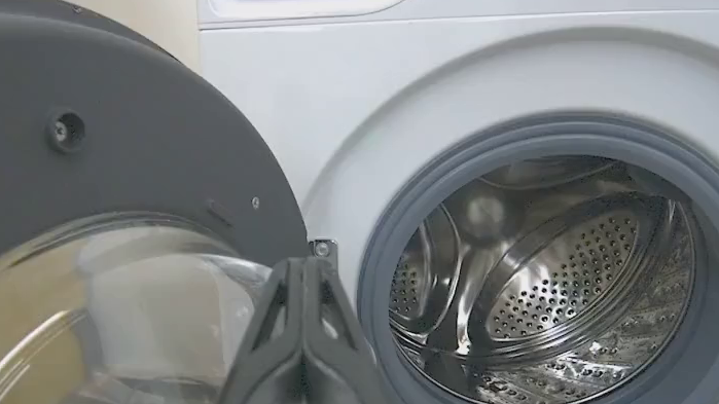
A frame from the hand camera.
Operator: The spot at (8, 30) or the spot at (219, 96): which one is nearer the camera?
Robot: The spot at (8, 30)
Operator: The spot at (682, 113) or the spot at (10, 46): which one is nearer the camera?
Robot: The spot at (10, 46)
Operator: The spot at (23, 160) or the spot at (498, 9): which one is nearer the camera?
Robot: The spot at (23, 160)
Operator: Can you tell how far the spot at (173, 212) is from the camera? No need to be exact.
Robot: 24 centimetres
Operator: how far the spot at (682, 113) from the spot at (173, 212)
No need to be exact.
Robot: 38 centimetres
